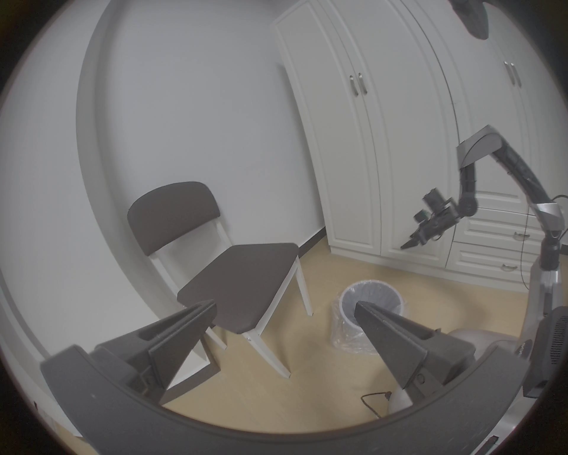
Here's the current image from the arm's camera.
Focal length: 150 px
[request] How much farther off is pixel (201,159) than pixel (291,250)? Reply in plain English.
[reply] My estimate is 11.0 cm.
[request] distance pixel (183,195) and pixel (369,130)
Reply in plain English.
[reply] roughly 89.7 cm
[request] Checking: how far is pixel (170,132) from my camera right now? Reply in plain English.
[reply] It's 54.2 cm away.
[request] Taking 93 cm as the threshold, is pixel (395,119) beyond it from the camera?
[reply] Nope.
